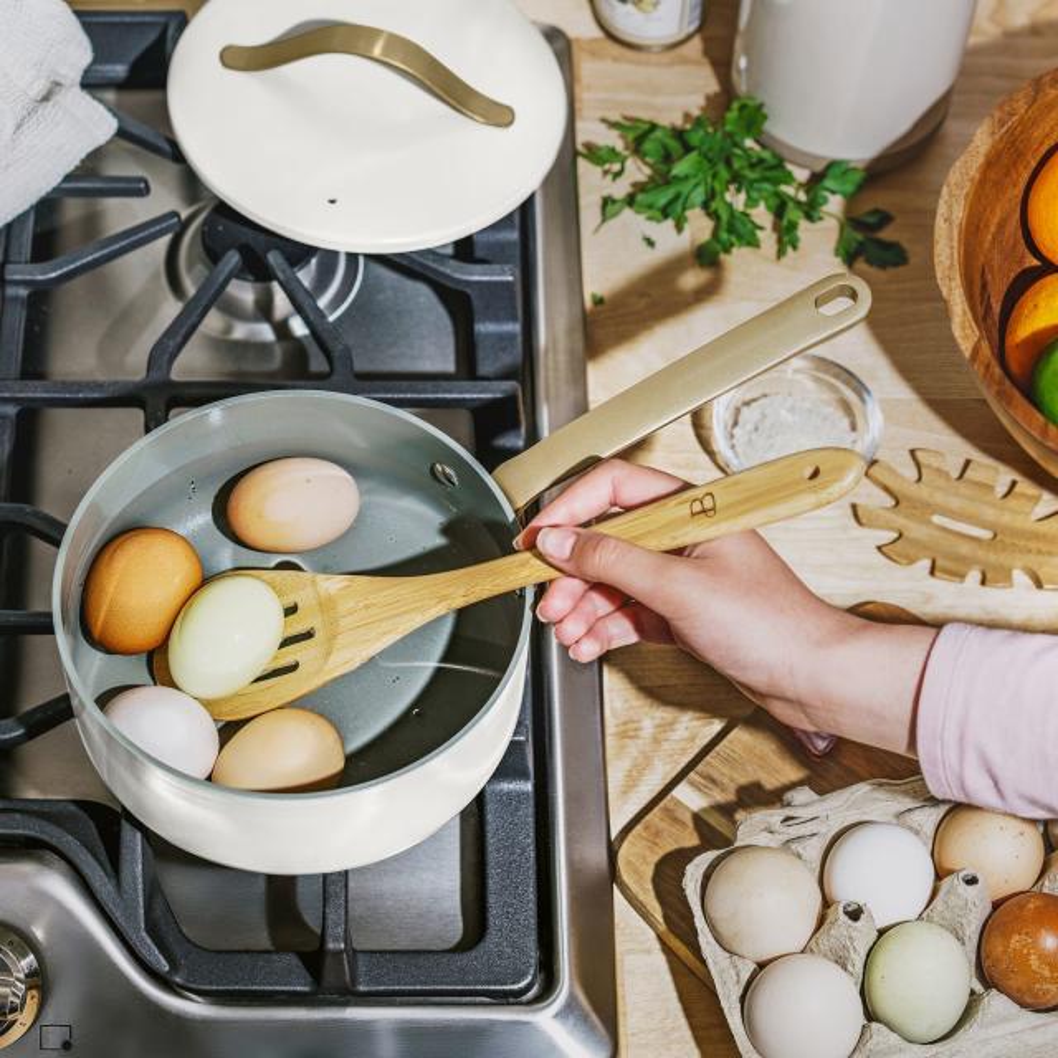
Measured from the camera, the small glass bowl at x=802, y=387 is 1032 mm away.
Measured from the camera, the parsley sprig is 1069 mm away.
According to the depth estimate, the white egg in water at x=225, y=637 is 848 mm from the camera.
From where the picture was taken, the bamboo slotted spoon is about 862 mm away.
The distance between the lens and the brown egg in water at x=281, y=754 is 835 mm.
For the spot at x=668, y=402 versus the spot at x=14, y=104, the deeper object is the spot at x=14, y=104.
